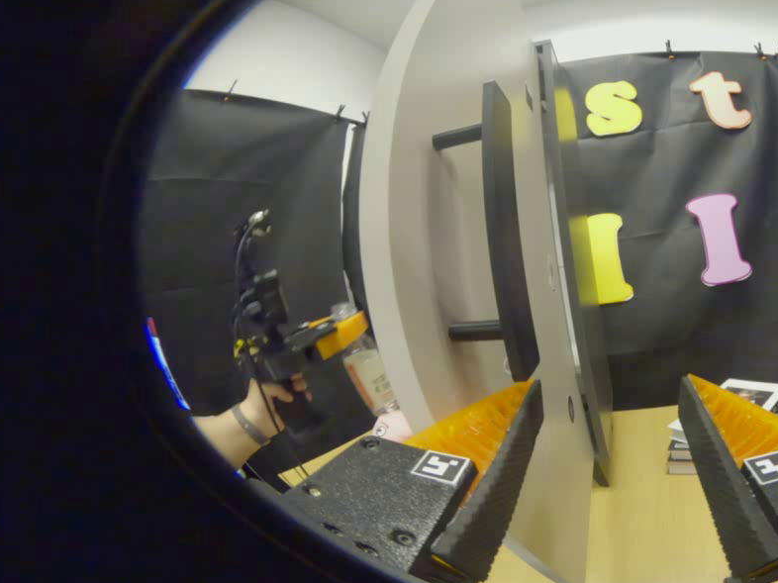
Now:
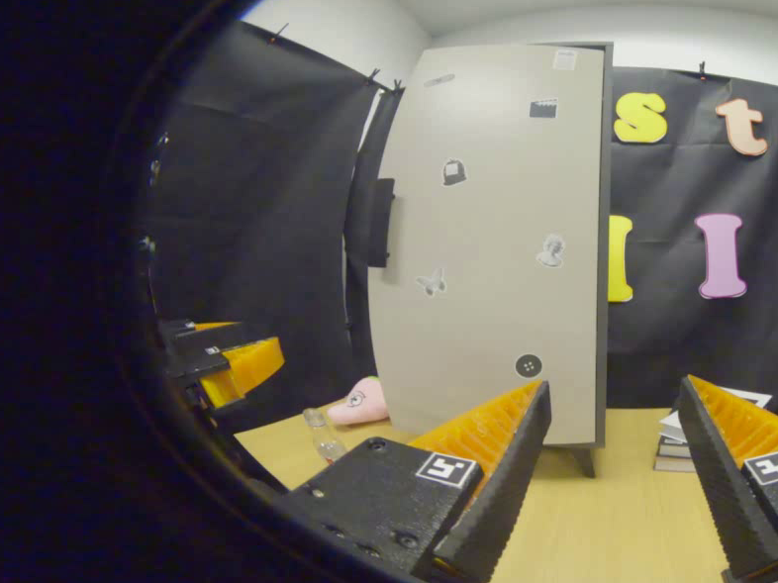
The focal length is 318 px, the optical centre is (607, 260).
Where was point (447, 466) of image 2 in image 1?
on the gripper
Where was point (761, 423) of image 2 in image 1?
on the gripper
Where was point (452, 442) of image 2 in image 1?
on the gripper
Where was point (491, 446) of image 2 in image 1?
on the gripper
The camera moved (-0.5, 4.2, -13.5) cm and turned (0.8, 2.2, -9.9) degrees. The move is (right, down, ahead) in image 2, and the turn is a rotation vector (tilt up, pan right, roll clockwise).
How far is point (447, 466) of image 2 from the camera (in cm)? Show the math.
Same point in image 1: it moves with the camera, so can't triangulate
Depth ≈ 6.1 cm
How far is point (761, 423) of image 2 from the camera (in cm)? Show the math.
Same point in image 1: it moves with the camera, so can't triangulate
Depth ≈ 9.3 cm
